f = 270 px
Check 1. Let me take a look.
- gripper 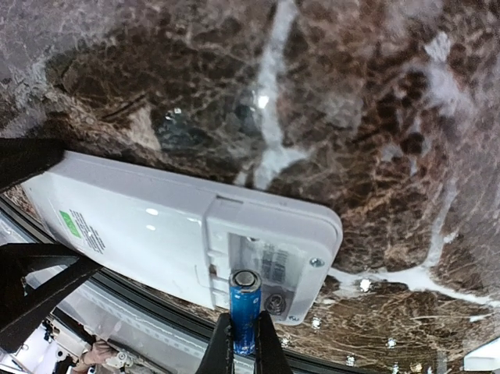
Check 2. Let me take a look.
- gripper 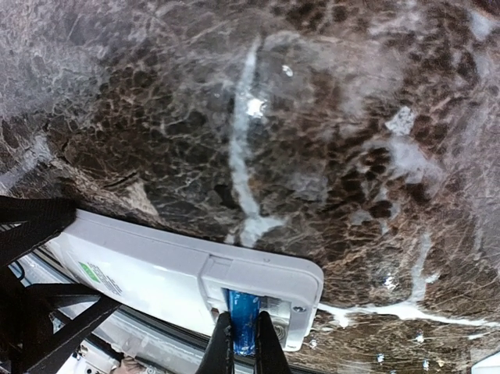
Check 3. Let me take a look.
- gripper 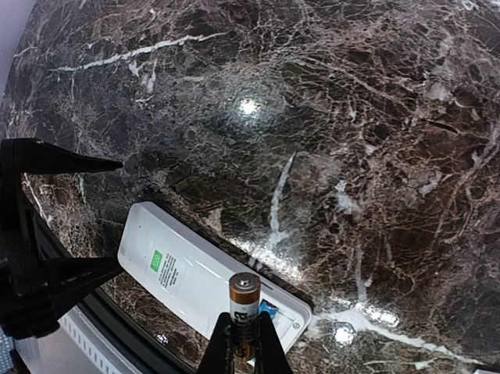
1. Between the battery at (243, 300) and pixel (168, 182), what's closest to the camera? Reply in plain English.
In the depth comparison of the battery at (243, 300) and pixel (168, 182), the closer one is the battery at (243, 300).
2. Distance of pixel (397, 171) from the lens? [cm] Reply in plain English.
In camera coordinates, pixel (397, 171) has a depth of 12.2 centimeters.
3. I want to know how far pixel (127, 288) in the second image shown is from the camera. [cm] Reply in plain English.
The camera depth at pixel (127, 288) in the second image shown is 10.2 centimeters.
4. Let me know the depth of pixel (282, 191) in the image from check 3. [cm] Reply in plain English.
Relative to the camera, pixel (282, 191) in the image from check 3 sits at a depth of 14.8 centimeters.
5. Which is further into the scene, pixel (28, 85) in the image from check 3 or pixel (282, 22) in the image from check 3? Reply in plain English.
Between pixel (28, 85) in the image from check 3 and pixel (282, 22) in the image from check 3, the greater distance from the camera belongs to pixel (28, 85) in the image from check 3.
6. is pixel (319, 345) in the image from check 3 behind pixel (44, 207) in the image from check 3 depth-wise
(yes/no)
no
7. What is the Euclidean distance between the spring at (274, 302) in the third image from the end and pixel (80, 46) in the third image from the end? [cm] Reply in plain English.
Going straight from the spring at (274, 302) in the third image from the end to pixel (80, 46) in the third image from the end covers 10.7 centimeters.
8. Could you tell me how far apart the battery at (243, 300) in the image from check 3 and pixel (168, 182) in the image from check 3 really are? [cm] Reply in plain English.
The straight-line distance between the battery at (243, 300) in the image from check 3 and pixel (168, 182) in the image from check 3 is 12.0 centimeters.
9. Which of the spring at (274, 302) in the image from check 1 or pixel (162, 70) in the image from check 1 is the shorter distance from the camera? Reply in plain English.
Looking at the spring at (274, 302) in the image from check 1 and pixel (162, 70) in the image from check 1, what sits nearer the lens is pixel (162, 70) in the image from check 1.
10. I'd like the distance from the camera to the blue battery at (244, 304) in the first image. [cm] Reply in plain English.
The range from the camera to the blue battery at (244, 304) in the first image is 7.8 centimeters.
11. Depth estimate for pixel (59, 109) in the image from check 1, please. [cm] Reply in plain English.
In camera coordinates, pixel (59, 109) in the image from check 1 has a depth of 8.1 centimeters.
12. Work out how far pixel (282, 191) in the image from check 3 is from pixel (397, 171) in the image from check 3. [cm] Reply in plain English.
A string stretched from pixel (282, 191) in the image from check 3 to pixel (397, 171) in the image from check 3 would measure 6.3 centimeters.
